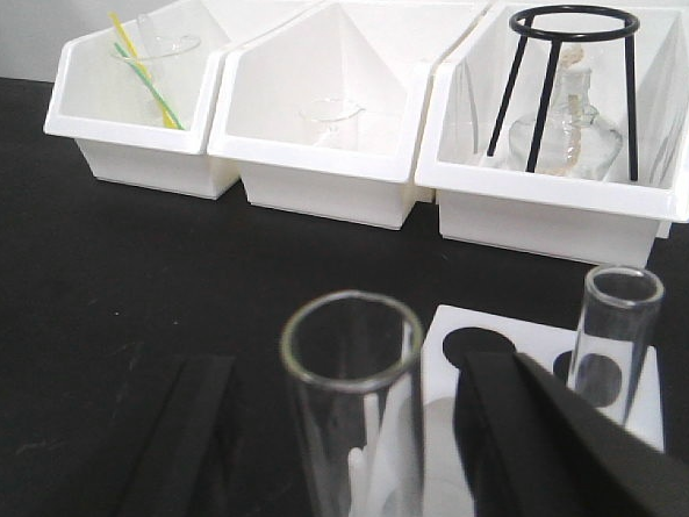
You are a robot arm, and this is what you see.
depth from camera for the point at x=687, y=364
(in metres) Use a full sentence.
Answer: Seen from the camera, the point at x=687, y=364 lies at a depth of 0.300 m.
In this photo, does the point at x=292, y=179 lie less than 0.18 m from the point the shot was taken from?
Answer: No.
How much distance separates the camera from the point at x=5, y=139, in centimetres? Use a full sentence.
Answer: The camera is separated from the point at x=5, y=139 by 61.1 cm.
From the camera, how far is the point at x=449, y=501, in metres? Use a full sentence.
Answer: The point at x=449, y=501 has a depth from the camera of 0.144 m.
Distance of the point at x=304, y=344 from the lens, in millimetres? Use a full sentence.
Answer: The distance between the lens and the point at x=304, y=344 is 86 mm.
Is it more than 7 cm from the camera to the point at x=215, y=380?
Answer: Yes.
